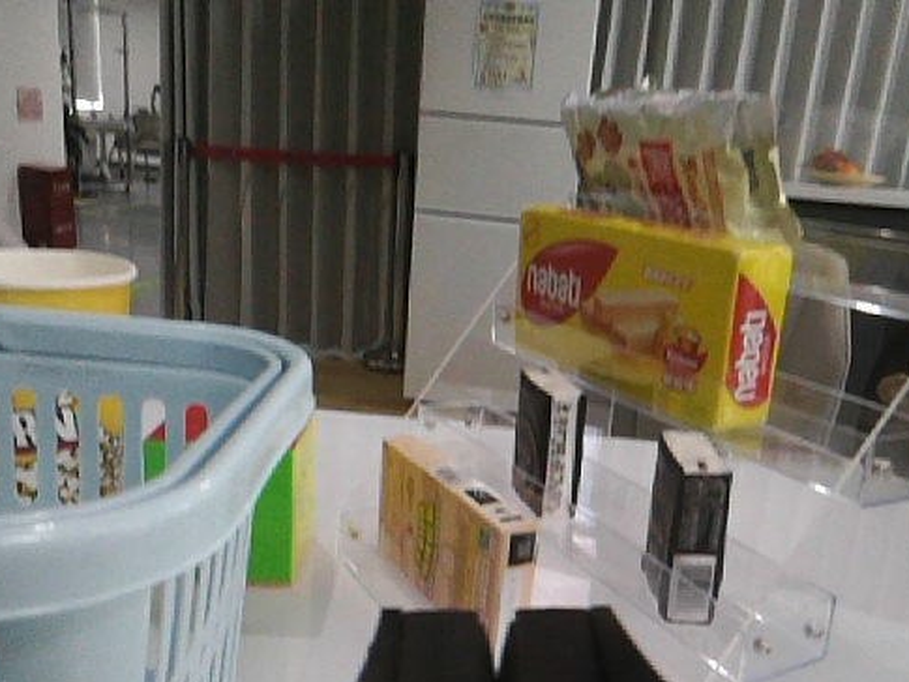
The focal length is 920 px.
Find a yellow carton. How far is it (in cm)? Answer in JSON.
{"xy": [666, 313], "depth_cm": 48.7}
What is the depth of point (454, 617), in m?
0.109
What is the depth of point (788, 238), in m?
0.487
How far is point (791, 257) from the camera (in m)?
0.459
